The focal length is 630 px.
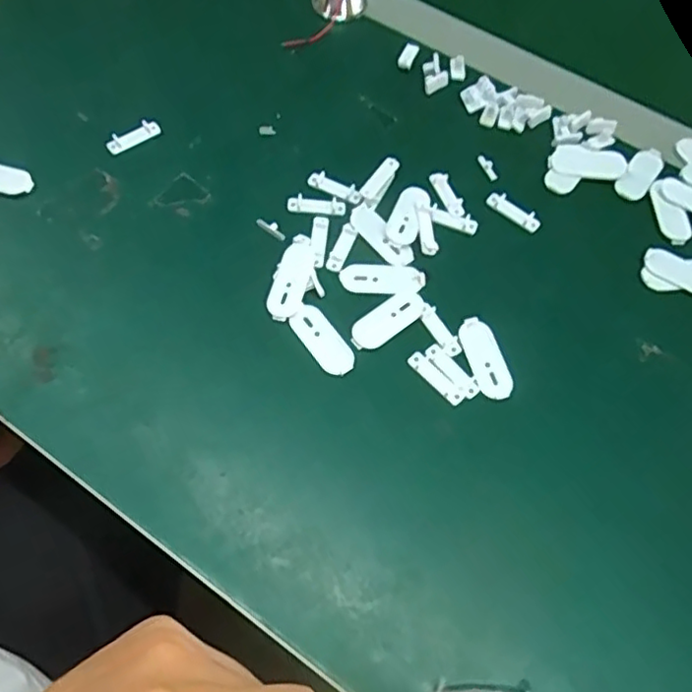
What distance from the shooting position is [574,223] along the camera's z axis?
0.42 meters

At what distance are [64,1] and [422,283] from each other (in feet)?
1.17

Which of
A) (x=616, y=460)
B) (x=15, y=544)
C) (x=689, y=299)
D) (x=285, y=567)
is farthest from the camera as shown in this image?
(x=15, y=544)

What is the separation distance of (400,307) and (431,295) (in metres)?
0.02

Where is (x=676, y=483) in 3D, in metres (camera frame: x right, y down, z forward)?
(0.175, 0.073, 0.341)

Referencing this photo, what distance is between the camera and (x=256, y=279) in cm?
37.6

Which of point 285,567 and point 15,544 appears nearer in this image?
point 285,567

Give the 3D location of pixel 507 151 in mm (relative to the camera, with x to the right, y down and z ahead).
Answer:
(113, -137, 446)

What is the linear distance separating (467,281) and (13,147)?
30.8 cm

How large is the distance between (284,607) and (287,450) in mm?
77

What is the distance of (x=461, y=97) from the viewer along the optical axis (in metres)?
0.46

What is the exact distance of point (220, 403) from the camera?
1.128ft

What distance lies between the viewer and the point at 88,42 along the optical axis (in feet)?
1.47

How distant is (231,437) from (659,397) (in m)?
0.24

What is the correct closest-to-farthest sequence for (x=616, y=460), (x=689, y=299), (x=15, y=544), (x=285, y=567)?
(x=285, y=567)
(x=616, y=460)
(x=689, y=299)
(x=15, y=544)

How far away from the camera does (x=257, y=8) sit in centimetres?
48.6

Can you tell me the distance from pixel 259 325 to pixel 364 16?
299mm

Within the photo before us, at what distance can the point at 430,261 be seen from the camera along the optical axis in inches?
15.49

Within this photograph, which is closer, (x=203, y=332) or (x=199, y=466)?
(x=199, y=466)

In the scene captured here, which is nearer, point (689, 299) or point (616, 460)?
point (616, 460)

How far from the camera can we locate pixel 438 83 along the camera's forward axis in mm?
466

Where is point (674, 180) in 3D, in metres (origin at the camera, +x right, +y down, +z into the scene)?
(0.224, -0.113, 0.438)

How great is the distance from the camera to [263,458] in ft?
1.08
